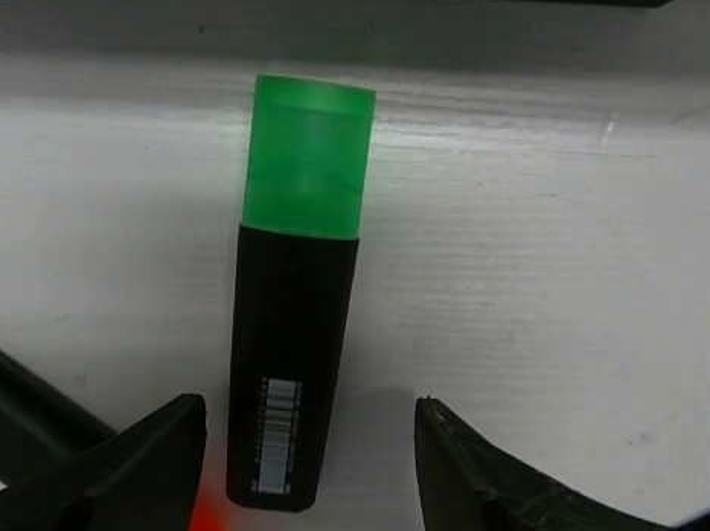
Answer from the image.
The physical length of the marker located at (311,125) comes to roughly 0.103 meters.
The marker located at (311,125) appears at a camera distance of 0.124 meters.
For the marker located at (311,125), the width is 0.026 meters.
